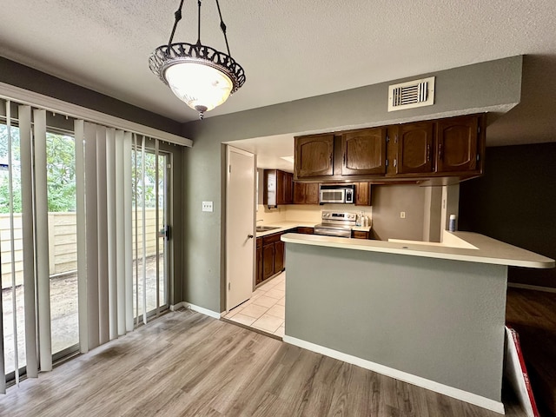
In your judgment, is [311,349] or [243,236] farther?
[243,236]

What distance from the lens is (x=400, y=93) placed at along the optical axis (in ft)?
6.42

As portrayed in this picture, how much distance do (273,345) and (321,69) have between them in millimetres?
2628

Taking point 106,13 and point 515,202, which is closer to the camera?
point 106,13

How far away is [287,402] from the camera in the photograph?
1.73 meters

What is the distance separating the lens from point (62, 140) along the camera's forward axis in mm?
2061

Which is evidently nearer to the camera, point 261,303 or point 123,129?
point 123,129

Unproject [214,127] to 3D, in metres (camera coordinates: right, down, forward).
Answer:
(-0.80, -1.02, 2.92)

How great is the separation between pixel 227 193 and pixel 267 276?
6.13ft

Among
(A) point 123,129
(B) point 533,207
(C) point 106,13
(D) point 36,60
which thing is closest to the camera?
(C) point 106,13

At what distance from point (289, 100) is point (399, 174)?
1.31m

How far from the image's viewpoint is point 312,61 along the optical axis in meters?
1.74

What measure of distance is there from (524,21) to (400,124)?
0.88m

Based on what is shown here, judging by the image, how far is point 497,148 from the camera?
3943 mm

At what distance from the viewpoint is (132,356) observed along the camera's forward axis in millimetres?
2193

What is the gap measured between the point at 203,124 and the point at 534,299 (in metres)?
5.36

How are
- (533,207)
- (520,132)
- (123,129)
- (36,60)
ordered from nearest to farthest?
(36,60) → (123,129) → (520,132) → (533,207)

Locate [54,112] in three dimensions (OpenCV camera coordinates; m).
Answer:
(-1.82, -0.78, 1.89)

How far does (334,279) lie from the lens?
7.44 ft

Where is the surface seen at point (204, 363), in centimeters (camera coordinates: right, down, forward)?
(-68, 143, 213)

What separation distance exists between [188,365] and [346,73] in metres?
2.88

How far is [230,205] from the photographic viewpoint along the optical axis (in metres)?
3.04

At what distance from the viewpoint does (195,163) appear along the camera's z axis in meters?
3.08
